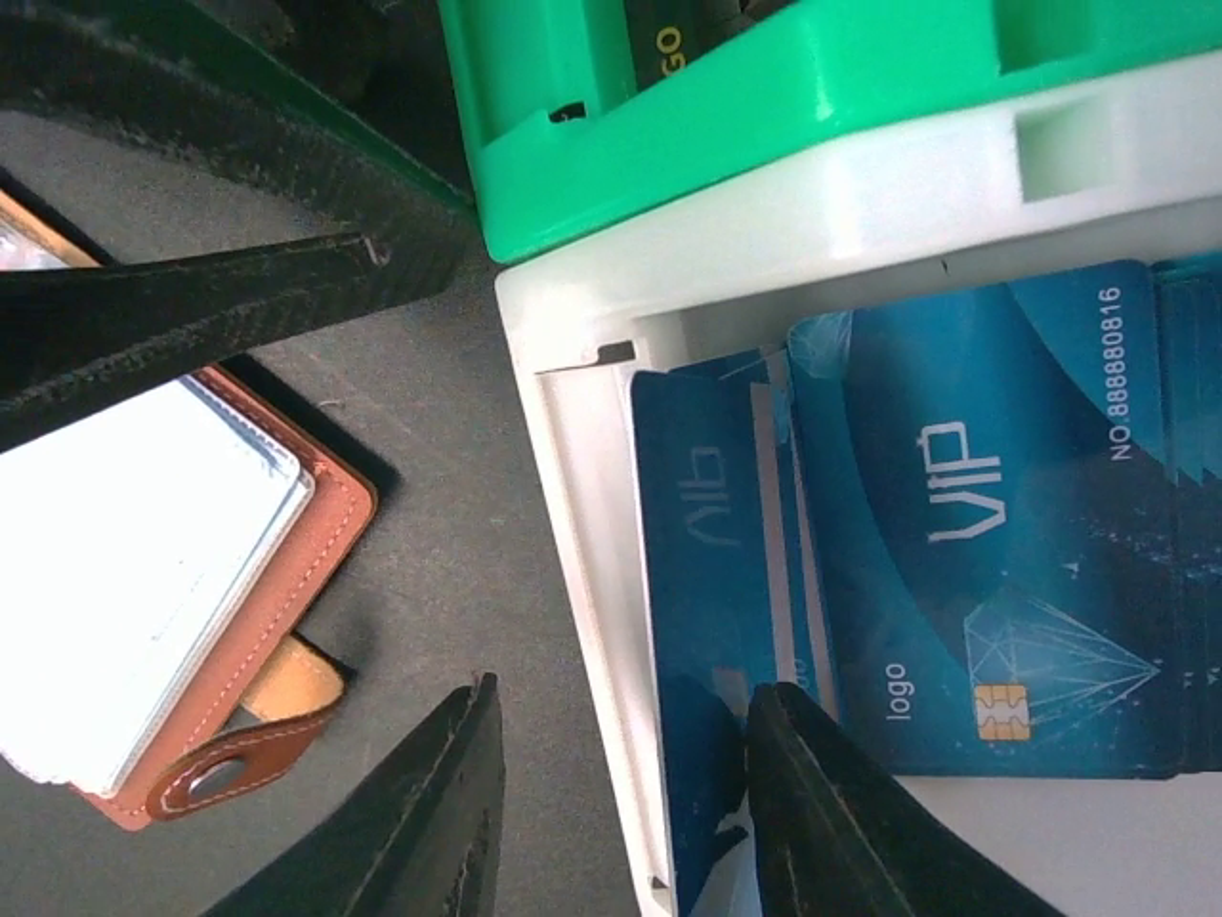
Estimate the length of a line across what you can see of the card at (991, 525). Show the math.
Physical size ≈ 8.9 cm
Endpoints: (967, 291), (1018, 774)
Apparent size = √((1018 − 967)² + (774 − 291)²) = 486 px
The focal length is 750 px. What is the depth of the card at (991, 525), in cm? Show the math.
Depth = focal length × physical size / apparent size = 750 × 8.9 / 486 = 13.7 cm
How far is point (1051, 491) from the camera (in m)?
0.125
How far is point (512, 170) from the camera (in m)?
0.100
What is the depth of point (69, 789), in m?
0.179
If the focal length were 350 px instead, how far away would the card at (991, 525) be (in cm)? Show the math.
Depth = focal length × physical size / apparent size = 350 × 8.9 / 486 = 6.4 cm
